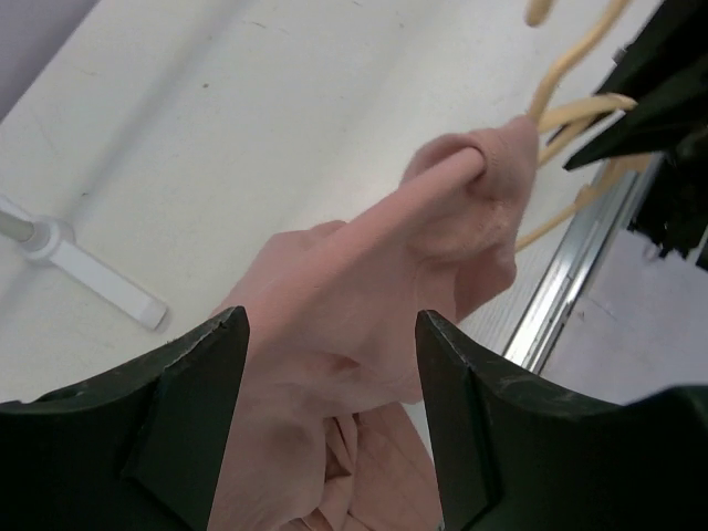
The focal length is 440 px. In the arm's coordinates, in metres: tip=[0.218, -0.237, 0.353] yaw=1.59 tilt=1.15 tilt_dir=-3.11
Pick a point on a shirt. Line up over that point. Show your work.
Shirt: at (365, 278)
Spot straight below the gripper: (340, 336)
Gap right in the picture ≈ 0.012 m
Gap up in the picture ≈ 0.025 m
Picture right, in the arm's axes = (cos(yaw), sin(yaw)) = (cos(1.59), sin(1.59)) = (-0.019, 1.000)
Picture up, in the arm's axes = (-sin(yaw), cos(yaw)) = (-1.000, -0.019)
Move = gap right × picture right + gap up × picture up = 0.012 × (-0.019, 1.000) + 0.025 × (-1.000, -0.019) = (-0.025, 0.012) m
New position = tip + move = (0.218, -0.237) + (-0.025, 0.012) = (0.193, -0.225) m
Length of the move = √((-0.025)² + 0.012²) = 0.028 m
Lined up before the move (within 0.02 m)? 0.028 ≥ 0.02, so no
